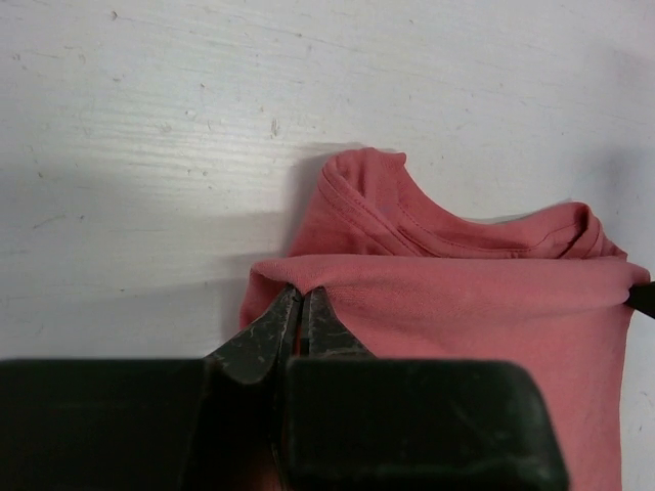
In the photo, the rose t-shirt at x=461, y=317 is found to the right of the gripper.
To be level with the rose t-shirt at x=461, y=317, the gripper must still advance 1.3 inches.
